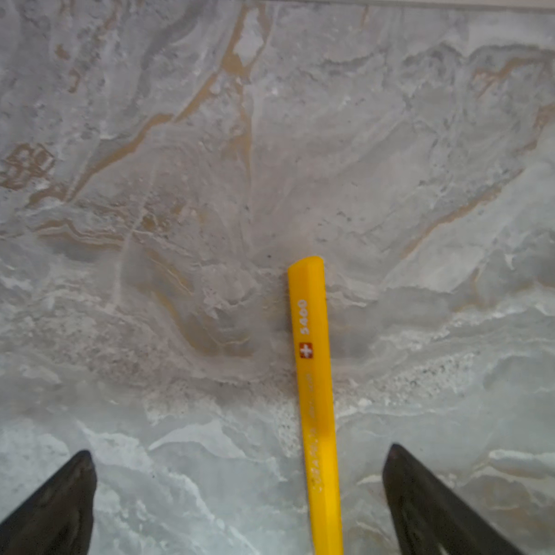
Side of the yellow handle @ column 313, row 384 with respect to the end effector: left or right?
Right
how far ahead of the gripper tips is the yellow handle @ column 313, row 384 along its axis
2.6 centimeters
